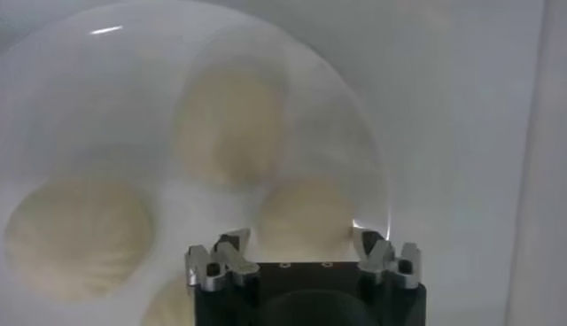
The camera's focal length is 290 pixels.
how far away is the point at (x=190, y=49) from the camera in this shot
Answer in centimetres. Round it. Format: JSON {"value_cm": 21}
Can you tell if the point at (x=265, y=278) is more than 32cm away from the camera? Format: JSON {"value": false}
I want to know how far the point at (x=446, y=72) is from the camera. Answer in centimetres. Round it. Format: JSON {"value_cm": 29}
